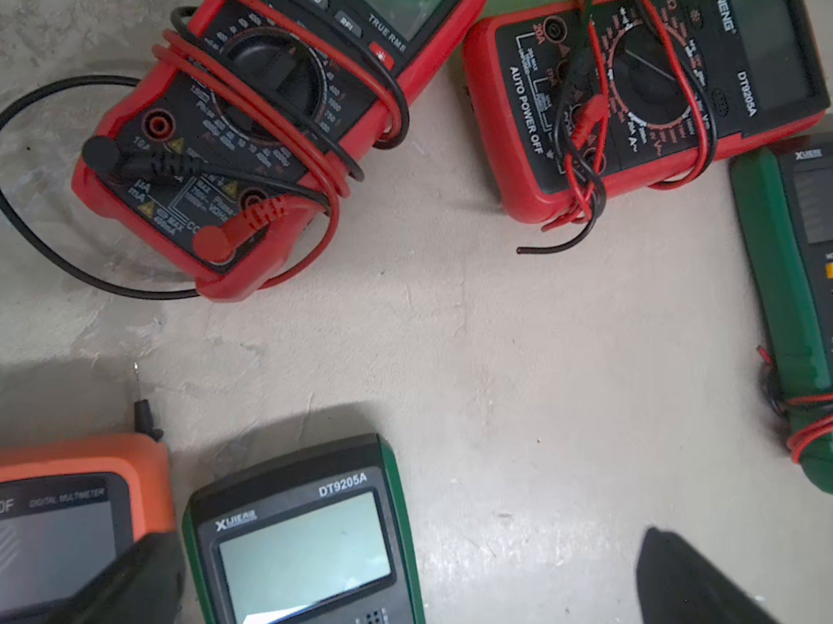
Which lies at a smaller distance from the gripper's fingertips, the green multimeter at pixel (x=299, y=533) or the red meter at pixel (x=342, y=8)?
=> The green multimeter
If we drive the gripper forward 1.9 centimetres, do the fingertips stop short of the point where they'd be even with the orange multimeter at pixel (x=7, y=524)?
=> Yes
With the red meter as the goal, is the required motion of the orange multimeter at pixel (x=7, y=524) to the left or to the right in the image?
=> Right
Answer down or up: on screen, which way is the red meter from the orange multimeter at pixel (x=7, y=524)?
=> Up
